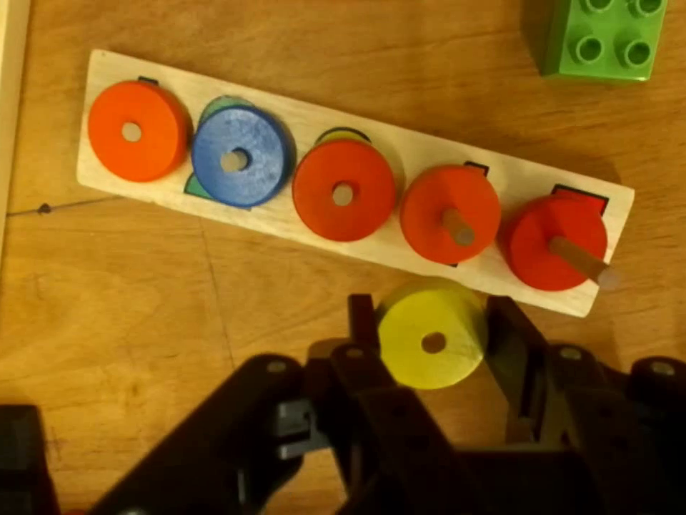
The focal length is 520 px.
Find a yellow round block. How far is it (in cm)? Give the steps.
Position in the image: (431, 312)
Opposite edges: (428, 279), (438, 387)
Size in the image = √((438 - 428)² + (387 - 279)²) = 108 px
Actual size ≈ 3.4 cm
Distance from the camera = focal length × actual size / size in the image = 520 × 3.4 / 108 = 16.4 cm
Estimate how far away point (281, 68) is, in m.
0.208
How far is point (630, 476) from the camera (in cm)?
7.9
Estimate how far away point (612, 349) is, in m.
0.226
